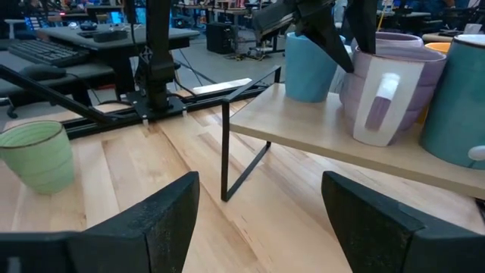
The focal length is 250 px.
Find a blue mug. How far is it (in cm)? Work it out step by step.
Position in the image: (311, 64)
Opposite edges: (286, 67), (336, 67)
Size in the image = 336 - 286 = 50 px
Actual size ≈ 7.6 cm
Distance = focal length × actual size / size in the image = 250 × 7.6 / 50 = 38.0 cm
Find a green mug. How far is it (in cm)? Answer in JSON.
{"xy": [35, 152], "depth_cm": 36.6}
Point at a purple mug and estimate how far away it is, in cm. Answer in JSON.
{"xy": [386, 94], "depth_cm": 22.4}
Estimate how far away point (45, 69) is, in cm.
73.7
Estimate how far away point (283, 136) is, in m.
0.308
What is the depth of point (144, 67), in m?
0.592
